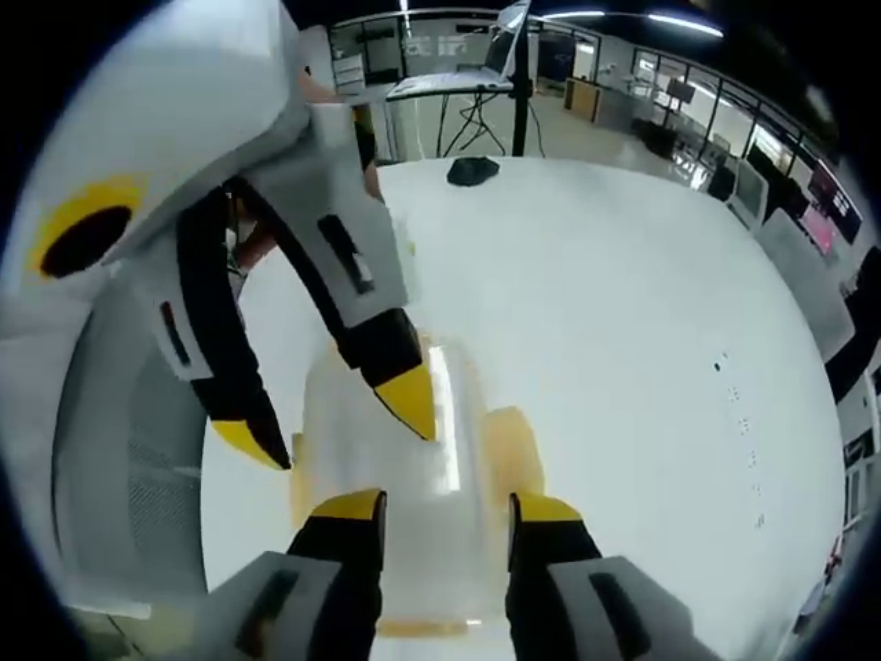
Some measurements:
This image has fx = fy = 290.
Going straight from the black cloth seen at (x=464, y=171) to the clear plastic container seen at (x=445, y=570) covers 0.505m.
